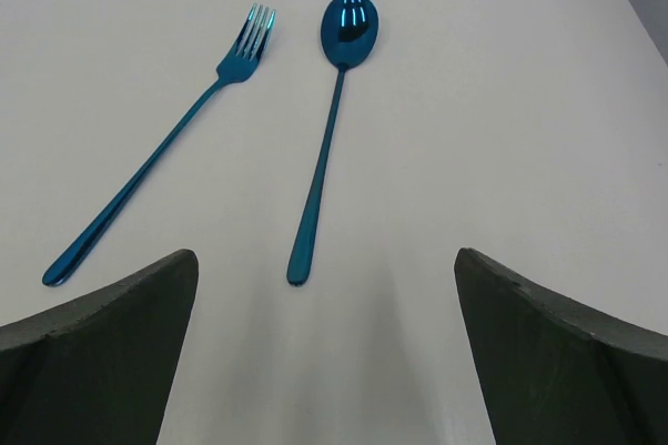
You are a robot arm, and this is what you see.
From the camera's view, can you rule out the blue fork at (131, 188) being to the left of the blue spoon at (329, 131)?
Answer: no
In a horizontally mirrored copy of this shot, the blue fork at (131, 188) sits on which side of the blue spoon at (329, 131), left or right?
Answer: right
